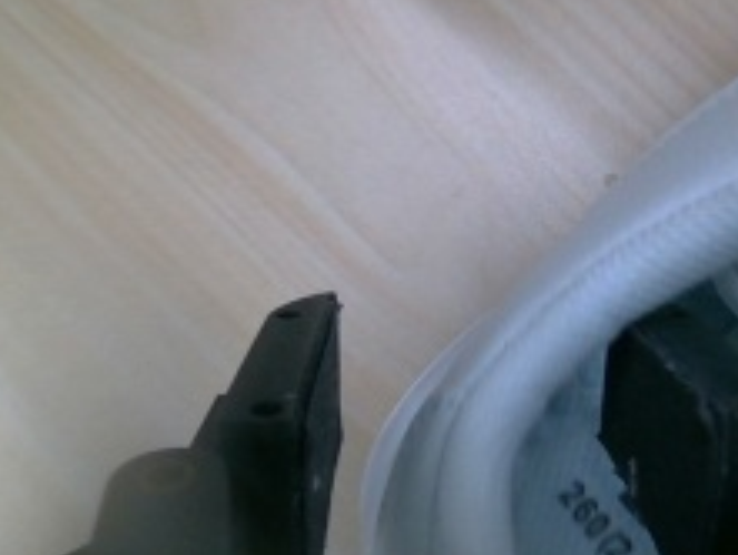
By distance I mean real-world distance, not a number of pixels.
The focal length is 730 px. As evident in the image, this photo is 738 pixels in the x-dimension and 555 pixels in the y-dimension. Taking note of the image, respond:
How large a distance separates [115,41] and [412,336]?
0.330 ft

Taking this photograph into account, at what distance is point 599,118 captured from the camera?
166 mm

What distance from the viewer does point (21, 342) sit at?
176mm

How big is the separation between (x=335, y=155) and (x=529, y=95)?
1.85 inches

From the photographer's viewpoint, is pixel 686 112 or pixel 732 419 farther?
pixel 686 112

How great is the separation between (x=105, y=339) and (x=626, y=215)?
0.128 meters

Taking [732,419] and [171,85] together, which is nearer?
[732,419]

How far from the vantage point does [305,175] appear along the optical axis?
172mm

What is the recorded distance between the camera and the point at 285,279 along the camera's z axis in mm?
171

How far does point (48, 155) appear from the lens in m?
0.179

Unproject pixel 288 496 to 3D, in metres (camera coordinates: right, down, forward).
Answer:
(-0.008, 0.023, 0.076)

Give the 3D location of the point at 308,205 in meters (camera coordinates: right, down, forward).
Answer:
(-0.014, -0.017, 0.172)

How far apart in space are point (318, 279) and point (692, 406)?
0.106 metres

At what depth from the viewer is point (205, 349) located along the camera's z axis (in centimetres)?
17.1

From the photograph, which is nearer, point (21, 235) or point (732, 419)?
point (732, 419)

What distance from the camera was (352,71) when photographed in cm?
17.3

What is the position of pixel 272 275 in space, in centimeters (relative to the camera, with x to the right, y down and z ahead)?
(-2.2, 0.0, 17.1)

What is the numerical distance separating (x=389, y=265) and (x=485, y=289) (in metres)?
0.023

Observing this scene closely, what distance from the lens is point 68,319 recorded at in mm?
175

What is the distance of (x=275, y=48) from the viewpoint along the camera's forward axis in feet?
0.576
